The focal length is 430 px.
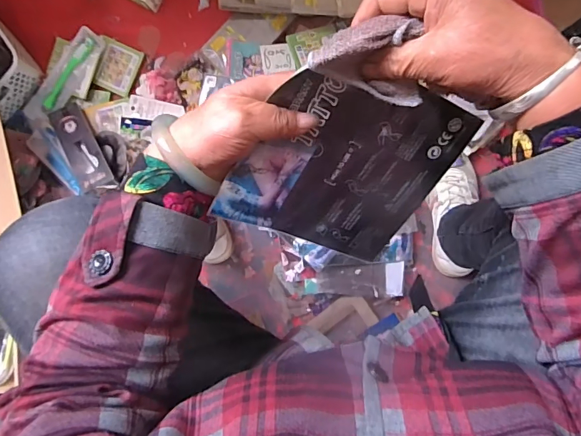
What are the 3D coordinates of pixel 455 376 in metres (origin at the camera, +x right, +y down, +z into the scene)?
(0.111, 0.107, 0.288)

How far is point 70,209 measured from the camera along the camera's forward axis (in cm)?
38.4

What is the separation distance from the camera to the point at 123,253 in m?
0.30

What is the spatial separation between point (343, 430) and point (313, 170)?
189 mm

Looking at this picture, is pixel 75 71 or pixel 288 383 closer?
pixel 288 383

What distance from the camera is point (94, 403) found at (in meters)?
0.28

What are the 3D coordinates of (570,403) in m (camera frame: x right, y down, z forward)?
(0.181, 0.121, 0.278)

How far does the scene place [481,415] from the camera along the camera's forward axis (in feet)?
0.84

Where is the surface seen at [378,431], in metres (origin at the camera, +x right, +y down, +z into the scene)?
(0.052, 0.125, 0.252)

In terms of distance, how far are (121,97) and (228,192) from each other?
24.03 inches

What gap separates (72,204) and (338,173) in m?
0.24

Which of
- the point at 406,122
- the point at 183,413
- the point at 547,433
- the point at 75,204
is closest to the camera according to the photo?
the point at 547,433

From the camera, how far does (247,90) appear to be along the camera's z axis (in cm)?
29.4

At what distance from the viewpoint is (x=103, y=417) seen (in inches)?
10.77

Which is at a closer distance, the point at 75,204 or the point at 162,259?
the point at 162,259

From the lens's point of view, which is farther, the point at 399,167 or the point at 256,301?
the point at 256,301

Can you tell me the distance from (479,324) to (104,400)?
329 millimetres

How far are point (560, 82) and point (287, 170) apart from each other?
190mm

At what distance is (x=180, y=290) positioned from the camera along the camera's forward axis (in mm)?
329

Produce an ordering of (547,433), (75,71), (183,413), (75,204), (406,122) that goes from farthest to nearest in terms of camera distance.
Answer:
(75,71) > (75,204) > (406,122) > (183,413) > (547,433)

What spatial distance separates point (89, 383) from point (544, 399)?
0.30m

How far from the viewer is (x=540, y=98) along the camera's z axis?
0.815ft

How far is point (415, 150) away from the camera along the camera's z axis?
0.35 m
